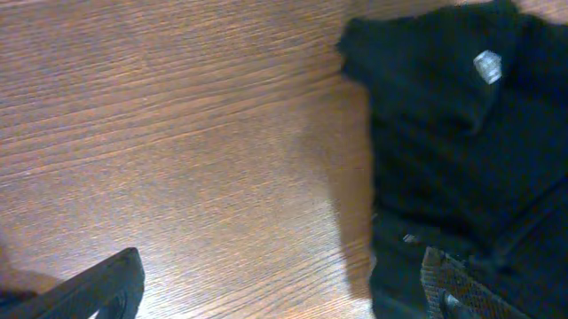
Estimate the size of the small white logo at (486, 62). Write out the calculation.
Actual size ≈ 2.3 cm
Edge pixels: (480, 53), (499, 78)
Size in pixels = √((499 − 480)² + (78 − 53)²) = 31 px
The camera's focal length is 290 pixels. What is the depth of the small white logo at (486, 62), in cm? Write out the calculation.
Depth = focal length × actual size / size in pixels = 290 × 2.3 / 31 = 21.5 cm
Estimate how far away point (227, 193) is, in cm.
22.4
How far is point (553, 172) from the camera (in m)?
0.190
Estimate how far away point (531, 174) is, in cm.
19.3
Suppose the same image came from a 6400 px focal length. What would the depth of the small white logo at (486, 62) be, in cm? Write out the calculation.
Depth = focal length × actual size / size in pixels = 6400 × 2.3 / 31 = 474.8 cm
